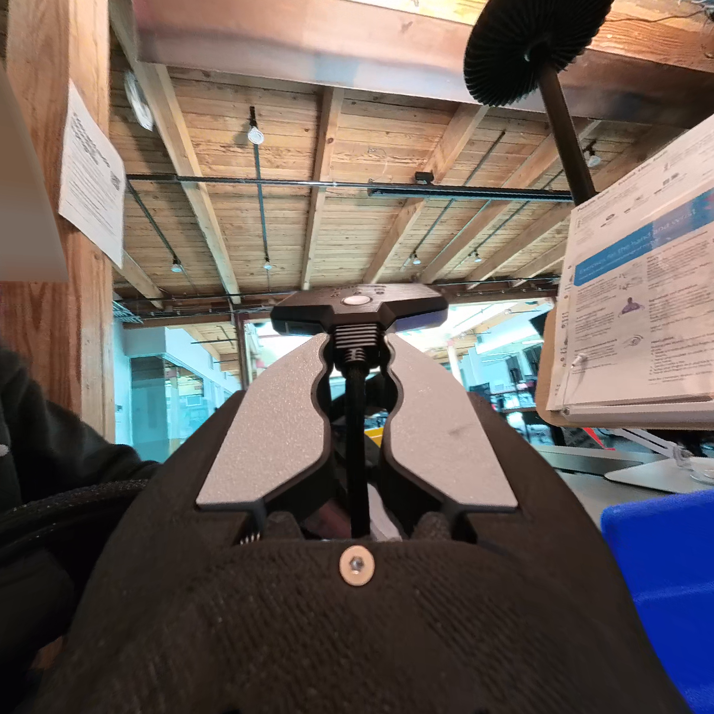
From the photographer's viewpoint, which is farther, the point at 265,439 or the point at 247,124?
the point at 247,124

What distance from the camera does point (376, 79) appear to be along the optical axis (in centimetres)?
147.7

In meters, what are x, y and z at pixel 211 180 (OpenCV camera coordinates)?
(-1.229, -1.492, 2.528)

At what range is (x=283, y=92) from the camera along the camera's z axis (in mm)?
2392

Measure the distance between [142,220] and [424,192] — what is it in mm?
3228

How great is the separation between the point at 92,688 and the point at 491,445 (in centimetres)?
8.0

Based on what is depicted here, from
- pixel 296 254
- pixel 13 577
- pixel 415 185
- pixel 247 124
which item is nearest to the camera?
pixel 13 577

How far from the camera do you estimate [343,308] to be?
0.491 ft

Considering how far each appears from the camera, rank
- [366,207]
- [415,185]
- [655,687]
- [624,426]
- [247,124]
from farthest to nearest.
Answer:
[366,207] → [415,185] → [247,124] → [624,426] → [655,687]

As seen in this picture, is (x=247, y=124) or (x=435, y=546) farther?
(x=247, y=124)

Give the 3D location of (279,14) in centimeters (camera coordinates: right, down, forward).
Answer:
(-36.2, -159.8, 139.7)

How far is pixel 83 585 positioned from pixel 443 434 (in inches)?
16.79

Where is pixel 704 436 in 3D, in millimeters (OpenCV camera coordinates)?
(2145, 487, 1847)

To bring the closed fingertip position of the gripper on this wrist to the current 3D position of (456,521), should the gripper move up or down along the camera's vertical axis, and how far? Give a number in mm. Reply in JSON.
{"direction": "down", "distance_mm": 42}

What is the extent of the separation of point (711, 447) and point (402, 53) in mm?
2579

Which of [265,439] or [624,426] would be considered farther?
[624,426]

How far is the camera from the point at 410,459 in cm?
7.2

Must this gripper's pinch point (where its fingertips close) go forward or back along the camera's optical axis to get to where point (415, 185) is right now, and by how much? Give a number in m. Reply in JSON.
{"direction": "forward", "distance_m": 2.934}

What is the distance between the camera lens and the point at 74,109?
845 millimetres

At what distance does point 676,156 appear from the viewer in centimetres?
44.6

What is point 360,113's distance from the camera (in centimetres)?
266.4

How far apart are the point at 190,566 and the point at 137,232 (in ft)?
15.487

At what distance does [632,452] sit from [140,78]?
3.025 m

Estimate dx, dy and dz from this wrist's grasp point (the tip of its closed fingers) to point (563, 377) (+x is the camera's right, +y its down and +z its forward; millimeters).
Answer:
(314, 39, 310)

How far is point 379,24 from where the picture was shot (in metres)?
1.536

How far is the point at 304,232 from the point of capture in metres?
4.188

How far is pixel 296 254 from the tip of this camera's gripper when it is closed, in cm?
489.9
